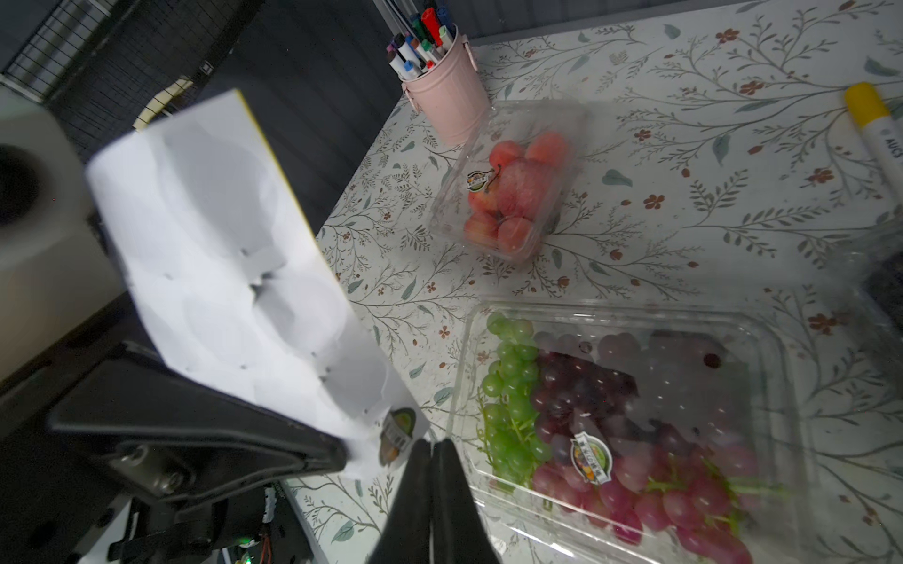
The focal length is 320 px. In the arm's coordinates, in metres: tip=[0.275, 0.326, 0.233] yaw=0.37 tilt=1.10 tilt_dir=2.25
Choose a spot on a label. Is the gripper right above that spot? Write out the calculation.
Label: at (590, 455)
Spot straight below the gripper: (439, 457)
Error right in the picture ≈ 0.027 m
Error up in the picture ≈ 0.008 m
Picture right, in the arm's axes = (cos(yaw), sin(yaw)) = (cos(0.37), sin(0.37)) = (0.932, 0.362)
Picture up, in the arm's axes = (-sin(yaw), cos(yaw)) = (-0.362, 0.932)
Move = error right · picture right + error up · picture up = 0.027 · (0.932, 0.362) + 0.008 · (-0.362, 0.932) = (0.022, 0.017) m
Target = tip + move = (0.275, 0.326) + (0.022, 0.017) = (0.297, 0.343) m
Length of the move = √(0.022² + 0.017²) = 0.028 m
Lined up (within 0.02 m)? 0.028 ≥ 0.02, so no
